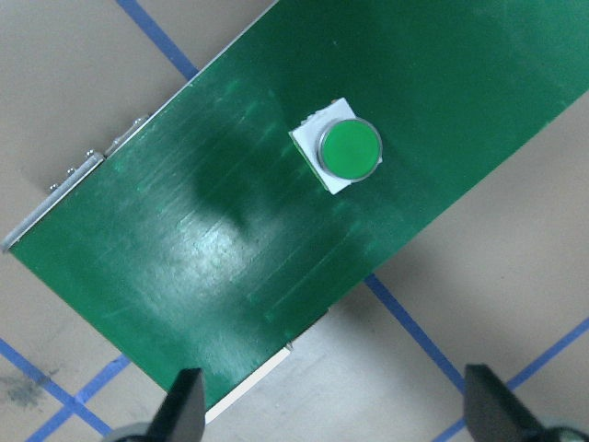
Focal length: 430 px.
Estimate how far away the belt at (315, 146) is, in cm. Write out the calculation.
Physical size ~ 14.7 cm
Opposite edges: (227, 47), (403, 245)
Apparent size = sqrt((403 - 227)**2 + (245 - 47)**2) = 265 px
Distance = focal length * physical size / apparent size = 430 * 14.7 / 265 = 23.9 cm
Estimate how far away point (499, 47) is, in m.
0.232
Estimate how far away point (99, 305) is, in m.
0.245
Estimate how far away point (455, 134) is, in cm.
24.0
